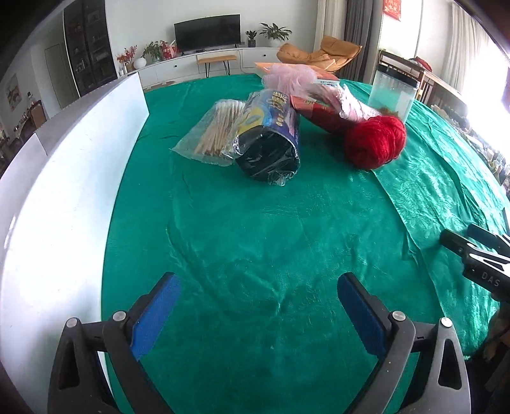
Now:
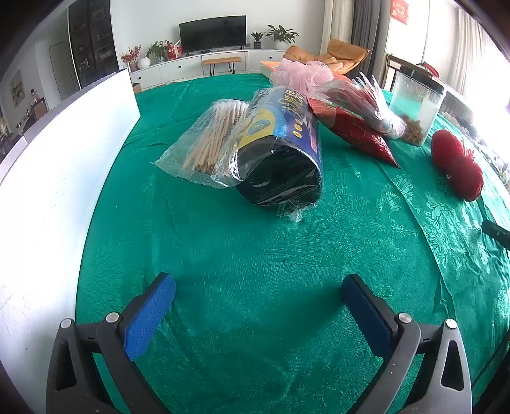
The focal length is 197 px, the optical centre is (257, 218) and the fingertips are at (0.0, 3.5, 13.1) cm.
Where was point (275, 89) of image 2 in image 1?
[264, 91]
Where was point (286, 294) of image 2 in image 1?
[275, 235]
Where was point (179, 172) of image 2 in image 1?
[192, 156]
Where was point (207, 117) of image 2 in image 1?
[211, 114]
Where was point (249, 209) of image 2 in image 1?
[247, 179]
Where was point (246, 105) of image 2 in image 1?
[243, 104]
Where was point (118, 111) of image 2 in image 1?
[131, 111]
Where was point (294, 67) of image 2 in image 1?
[282, 70]
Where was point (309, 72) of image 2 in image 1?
[295, 74]
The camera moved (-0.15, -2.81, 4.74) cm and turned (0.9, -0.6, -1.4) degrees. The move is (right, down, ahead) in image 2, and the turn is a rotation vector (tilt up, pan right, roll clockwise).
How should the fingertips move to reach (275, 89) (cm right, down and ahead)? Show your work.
In image 1: (264, 91)
Lens distortion: too large to triangulate
Depth ≈ 14.5 cm
Right of the camera ≈ 1.5 cm
Down from the camera ≈ -11.3 cm
Offset = (right, down, depth) - fingertips = (1.5, -11.3, 14.5) - (0.0, 3.5, 13.1) = (1.5, -14.8, 1.4) cm
Would closing now pinch that exact spot? no
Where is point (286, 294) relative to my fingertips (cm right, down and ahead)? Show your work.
In image 1: (275, 235)
Lens distortion: too large to triangulate
Depth ≈ 10.7 cm
Right of the camera ≈ 1.7 cm
Down from the camera ≈ 4.4 cm
Offset = (right, down, depth) - fingertips = (1.7, 4.4, 10.7) - (0.0, 3.5, 13.1) = (1.7, 0.9, -2.4) cm
Would closing now pinch that exact spot? maybe
